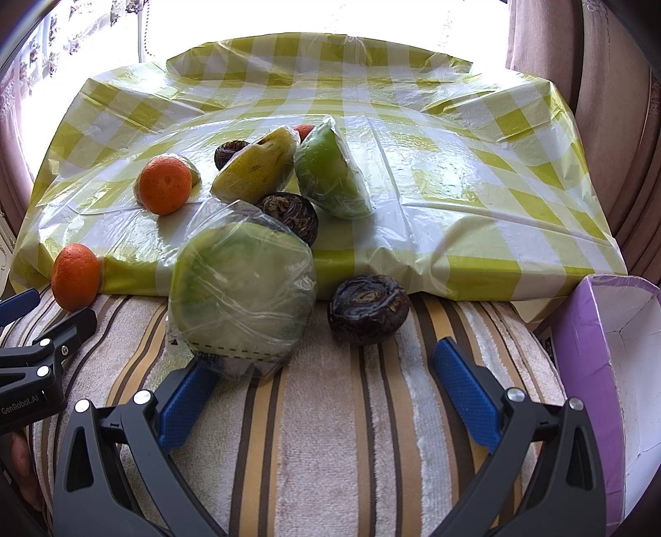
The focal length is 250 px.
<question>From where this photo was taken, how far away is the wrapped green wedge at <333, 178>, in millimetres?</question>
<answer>116 millimetres.</answer>
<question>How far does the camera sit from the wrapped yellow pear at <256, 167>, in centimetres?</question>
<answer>12.3 centimetres.</answer>
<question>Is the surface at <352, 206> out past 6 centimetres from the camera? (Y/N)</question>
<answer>Y.</answer>
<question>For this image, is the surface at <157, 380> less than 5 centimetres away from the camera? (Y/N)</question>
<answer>N.</answer>
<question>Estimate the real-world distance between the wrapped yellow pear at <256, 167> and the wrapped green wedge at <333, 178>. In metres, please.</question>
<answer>0.042 metres.</answer>
